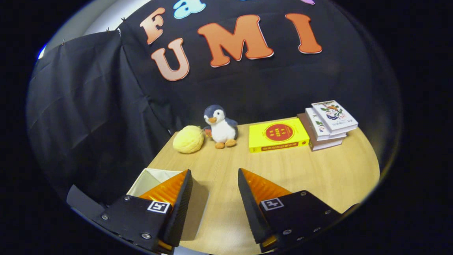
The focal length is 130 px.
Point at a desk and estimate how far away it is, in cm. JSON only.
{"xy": [302, 172], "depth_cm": 33.4}
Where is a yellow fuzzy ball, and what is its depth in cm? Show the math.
Pixel: (188, 139)
Endpoints: (173, 139), (204, 139)
Apparent size = 204 - 173 = 31 px
Real size ≈ 15.8 cm
Distance = focal length * real size / apparent size = 130 * 15.8 / 31 = 66.3 cm
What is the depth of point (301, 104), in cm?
64.0
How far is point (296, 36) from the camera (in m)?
0.439
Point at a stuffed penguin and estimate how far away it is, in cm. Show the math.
Pixel: (221, 127)
Endpoints: (210, 130), (234, 120)
Apparent size = sqrt((234 - 210)^2 + (130 - 120)^2) = 26 px
Real size ≈ 12.7 cm
Distance = focal length * real size / apparent size = 130 * 12.7 / 26 = 63.5 cm
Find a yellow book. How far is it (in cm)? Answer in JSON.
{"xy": [278, 135], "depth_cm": 51.4}
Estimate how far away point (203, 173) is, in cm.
50.0
